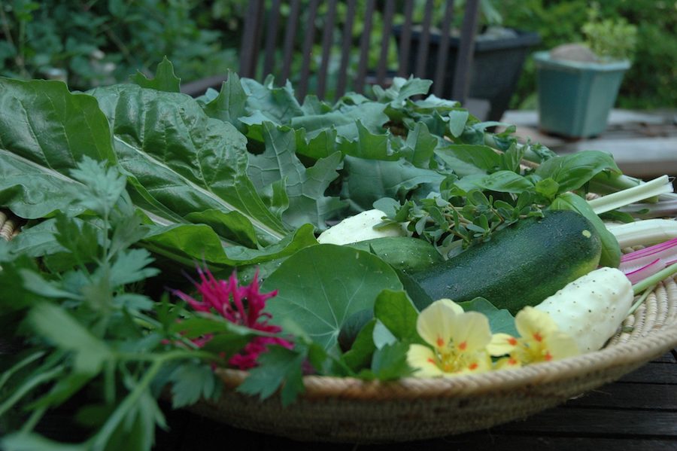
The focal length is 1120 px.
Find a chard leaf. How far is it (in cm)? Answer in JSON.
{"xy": [183, 157], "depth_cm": 92.9}
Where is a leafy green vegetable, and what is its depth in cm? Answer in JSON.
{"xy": [328, 288], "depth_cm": 76.4}
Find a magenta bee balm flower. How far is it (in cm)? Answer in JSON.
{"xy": [237, 312], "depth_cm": 69.6}
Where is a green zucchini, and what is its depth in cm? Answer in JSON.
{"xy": [517, 263], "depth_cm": 85.7}
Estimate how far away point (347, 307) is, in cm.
76.0
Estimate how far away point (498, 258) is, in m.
0.86
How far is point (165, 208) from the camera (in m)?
0.92
